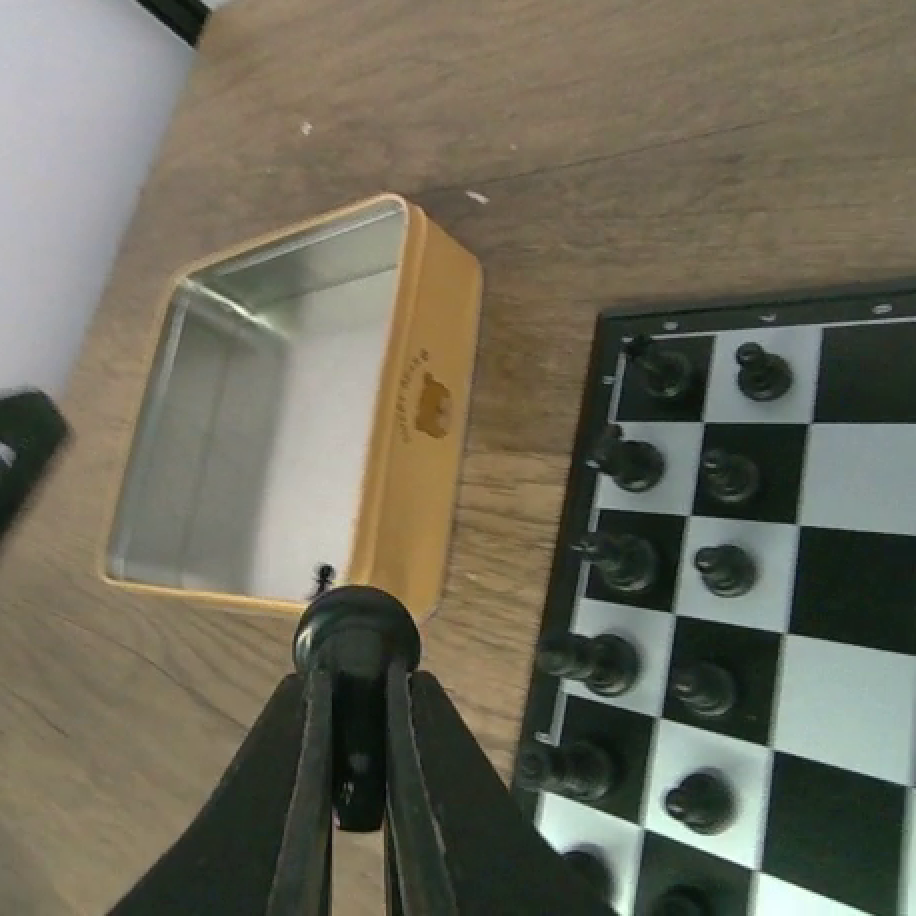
> The black pawn seen at x=763, y=371 — how wide is it in reality in cm?
Approximately 1.5 centimeters.
> i need the depth for the metal tin
[cm]
Maybe 41.7 centimeters.
> how far between the black pawn seen at x=763, y=371 and the board seen at x=849, y=747
[cm]
approx 10.7 centimeters
